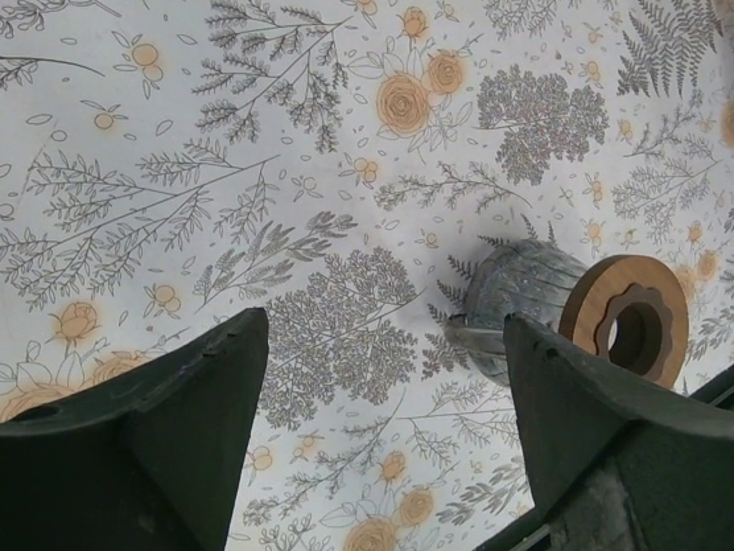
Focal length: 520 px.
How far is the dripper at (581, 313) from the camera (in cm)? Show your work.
Real size ~ 13.7 cm
Edge pixels: (465, 311), (687, 315)
Size in pixels = sqrt((687 - 465)**2 + (315 - 311)**2) = 222 px
Depth = focal length * real size / size in pixels = 520 * 13.7 / 222 = 32.1 cm
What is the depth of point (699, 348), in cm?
50.0
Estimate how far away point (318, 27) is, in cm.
31.7
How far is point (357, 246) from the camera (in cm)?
33.7
